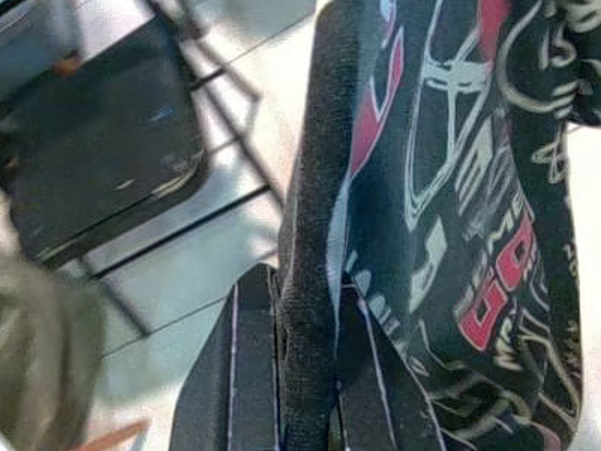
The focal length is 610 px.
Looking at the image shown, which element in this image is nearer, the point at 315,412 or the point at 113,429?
the point at 315,412

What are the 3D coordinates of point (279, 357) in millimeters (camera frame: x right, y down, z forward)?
(-3, 17, 78)

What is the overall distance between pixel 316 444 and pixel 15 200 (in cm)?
99.0

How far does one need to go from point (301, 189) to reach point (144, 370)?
1.138 metres

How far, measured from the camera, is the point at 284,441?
0.228 ft

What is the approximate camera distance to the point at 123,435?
1032 millimetres

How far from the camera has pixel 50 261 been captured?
0.878 metres

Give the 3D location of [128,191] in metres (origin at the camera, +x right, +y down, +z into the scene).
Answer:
(-0.250, -0.050, 0.854)

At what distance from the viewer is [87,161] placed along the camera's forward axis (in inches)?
35.94

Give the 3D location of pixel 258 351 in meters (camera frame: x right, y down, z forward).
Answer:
(-0.006, 0.016, 0.079)

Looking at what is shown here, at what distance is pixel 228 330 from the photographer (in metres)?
0.083

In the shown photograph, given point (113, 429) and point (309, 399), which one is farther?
point (113, 429)

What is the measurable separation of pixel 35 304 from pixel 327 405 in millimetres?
1067

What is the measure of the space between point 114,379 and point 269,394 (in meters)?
1.169

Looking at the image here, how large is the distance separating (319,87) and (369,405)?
0.126 ft

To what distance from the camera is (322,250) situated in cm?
7.5

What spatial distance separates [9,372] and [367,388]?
105.9cm

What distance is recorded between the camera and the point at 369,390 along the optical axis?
0.075 meters

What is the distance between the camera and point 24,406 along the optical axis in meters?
1.009

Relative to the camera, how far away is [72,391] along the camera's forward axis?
1.097m

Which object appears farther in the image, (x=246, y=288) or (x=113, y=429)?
(x=113, y=429)
